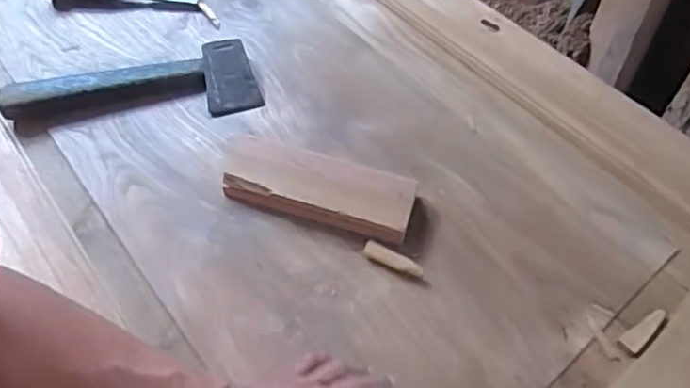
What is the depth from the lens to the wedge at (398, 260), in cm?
69.9
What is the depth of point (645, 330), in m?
0.66
